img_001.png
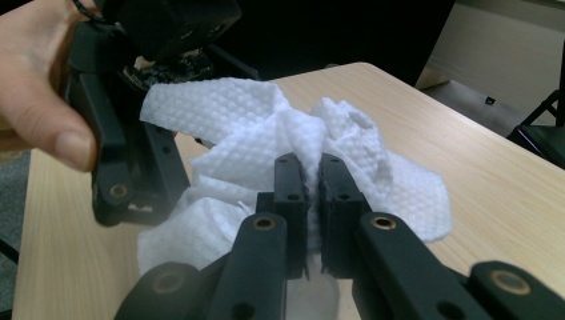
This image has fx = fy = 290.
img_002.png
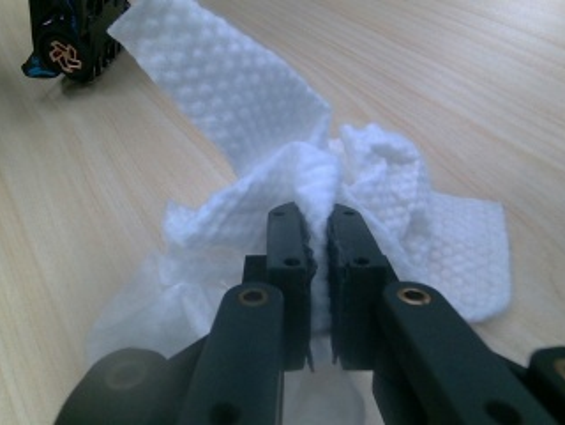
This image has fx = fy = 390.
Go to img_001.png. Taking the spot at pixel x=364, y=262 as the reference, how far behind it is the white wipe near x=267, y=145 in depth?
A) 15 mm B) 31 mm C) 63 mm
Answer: B)
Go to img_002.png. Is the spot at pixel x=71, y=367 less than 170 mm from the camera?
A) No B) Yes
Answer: B)
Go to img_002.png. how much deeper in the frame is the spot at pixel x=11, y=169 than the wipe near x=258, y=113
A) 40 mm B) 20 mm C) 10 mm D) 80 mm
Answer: D)
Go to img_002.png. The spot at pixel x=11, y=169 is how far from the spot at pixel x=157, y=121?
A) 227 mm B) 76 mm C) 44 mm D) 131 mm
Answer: B)
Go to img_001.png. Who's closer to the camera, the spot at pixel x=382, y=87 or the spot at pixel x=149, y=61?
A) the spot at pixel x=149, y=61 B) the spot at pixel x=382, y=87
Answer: A)
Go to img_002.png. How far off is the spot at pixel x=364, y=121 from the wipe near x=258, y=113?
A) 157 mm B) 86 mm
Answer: B)
